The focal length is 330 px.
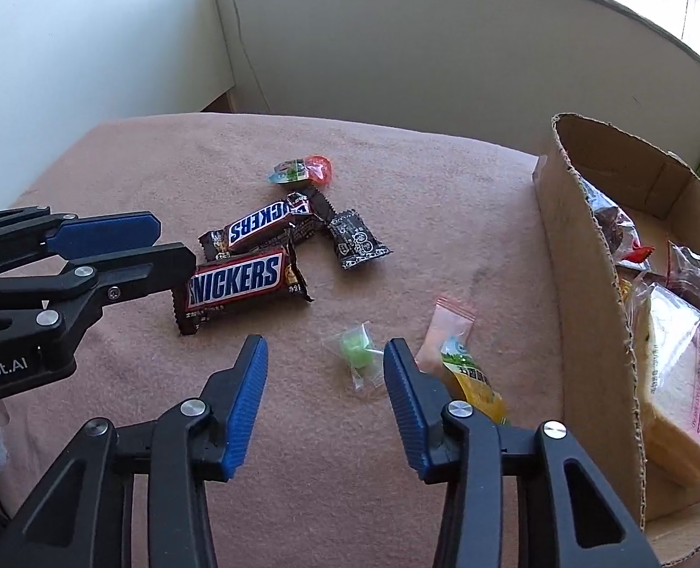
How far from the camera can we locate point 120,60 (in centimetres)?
35.9

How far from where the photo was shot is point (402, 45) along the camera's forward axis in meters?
0.503

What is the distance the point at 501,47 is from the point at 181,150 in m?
0.570

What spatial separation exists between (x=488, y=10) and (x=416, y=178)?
1.568 ft

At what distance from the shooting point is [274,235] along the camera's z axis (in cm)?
18.3

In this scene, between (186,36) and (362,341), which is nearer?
(362,341)

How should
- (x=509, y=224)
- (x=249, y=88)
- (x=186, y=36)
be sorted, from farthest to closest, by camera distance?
(x=249, y=88) → (x=186, y=36) → (x=509, y=224)

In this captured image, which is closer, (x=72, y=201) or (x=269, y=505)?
(x=269, y=505)

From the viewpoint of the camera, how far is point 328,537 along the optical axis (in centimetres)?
10.6

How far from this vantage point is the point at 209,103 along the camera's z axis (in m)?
0.628

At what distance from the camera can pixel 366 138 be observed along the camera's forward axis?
262 millimetres

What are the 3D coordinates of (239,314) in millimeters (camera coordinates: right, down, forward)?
(-59, 17, 171)

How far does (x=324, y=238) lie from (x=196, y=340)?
0.096m

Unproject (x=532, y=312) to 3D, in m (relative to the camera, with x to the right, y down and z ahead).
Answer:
(0.101, 0.017, 0.163)

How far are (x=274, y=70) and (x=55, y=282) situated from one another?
717 millimetres

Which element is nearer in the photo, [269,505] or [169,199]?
[269,505]

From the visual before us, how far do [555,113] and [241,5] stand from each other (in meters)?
0.691

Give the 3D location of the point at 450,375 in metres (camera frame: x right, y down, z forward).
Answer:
(0.039, 0.036, 0.122)

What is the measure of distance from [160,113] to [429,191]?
1.856 feet

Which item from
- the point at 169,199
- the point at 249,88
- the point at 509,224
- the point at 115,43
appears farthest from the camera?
the point at 249,88

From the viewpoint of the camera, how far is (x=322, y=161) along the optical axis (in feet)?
0.739

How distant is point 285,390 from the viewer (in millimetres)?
147

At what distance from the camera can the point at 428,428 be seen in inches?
2.97
